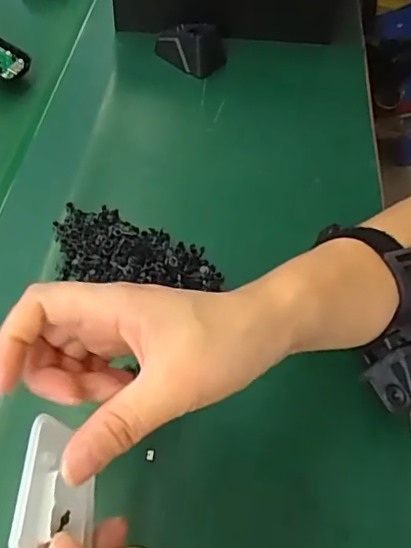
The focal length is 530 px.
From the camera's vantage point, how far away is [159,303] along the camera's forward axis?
0.786 ft

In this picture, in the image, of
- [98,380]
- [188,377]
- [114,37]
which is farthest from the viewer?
[114,37]

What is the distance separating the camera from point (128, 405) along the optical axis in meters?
0.229

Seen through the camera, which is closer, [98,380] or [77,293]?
[77,293]

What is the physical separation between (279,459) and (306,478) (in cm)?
1.6

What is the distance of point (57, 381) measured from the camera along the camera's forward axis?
0.821ft

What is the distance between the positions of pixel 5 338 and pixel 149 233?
183mm

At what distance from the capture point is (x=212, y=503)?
1.007ft

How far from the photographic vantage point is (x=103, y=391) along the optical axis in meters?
0.261

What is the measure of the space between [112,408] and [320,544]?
0.473ft

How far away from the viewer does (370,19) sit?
103.8 centimetres

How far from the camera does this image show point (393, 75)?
47.05 inches

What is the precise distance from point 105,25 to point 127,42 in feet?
0.092

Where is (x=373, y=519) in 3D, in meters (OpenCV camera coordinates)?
(0.084, 0.123, 0.305)

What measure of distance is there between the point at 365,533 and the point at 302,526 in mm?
31

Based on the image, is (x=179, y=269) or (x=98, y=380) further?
(x=179, y=269)

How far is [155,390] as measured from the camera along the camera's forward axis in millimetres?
232

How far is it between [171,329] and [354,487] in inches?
5.79

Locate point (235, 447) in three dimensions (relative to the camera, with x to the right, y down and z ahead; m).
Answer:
(0.015, 0.095, 0.318)

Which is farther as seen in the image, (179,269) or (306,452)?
(179,269)

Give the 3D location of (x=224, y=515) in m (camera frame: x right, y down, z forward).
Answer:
(0.008, 0.125, 0.305)

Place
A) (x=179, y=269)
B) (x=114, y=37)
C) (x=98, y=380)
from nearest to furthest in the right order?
(x=98, y=380)
(x=179, y=269)
(x=114, y=37)

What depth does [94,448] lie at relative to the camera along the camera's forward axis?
0.222 m
